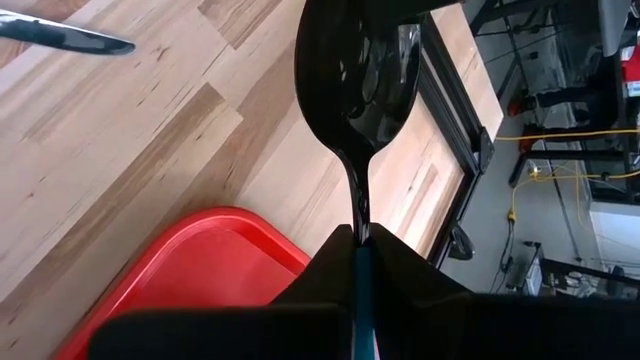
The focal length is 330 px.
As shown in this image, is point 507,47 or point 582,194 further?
point 582,194

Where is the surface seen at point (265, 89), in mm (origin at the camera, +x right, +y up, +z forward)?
(-58, 88, 307)

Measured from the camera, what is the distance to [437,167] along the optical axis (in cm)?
51.2

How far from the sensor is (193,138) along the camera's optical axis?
26.8 cm

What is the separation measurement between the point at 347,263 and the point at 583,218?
17.130ft

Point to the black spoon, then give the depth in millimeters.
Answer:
(355, 69), 98 millimeters

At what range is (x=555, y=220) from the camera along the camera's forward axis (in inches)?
150.37

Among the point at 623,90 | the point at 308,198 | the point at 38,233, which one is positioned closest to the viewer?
the point at 38,233

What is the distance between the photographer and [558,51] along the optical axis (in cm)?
288.1

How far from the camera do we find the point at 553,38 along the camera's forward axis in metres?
2.915

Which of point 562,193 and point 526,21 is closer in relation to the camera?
point 526,21

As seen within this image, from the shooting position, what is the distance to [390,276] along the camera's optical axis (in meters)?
0.068

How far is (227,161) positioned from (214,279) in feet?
0.344

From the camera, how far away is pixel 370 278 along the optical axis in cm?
8.6

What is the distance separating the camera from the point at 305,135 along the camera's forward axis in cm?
34.2

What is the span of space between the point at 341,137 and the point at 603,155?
332.6cm

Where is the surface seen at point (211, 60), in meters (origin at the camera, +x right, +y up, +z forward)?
(-0.097, 0.102, 0.272)

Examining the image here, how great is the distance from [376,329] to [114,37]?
0.847 feet
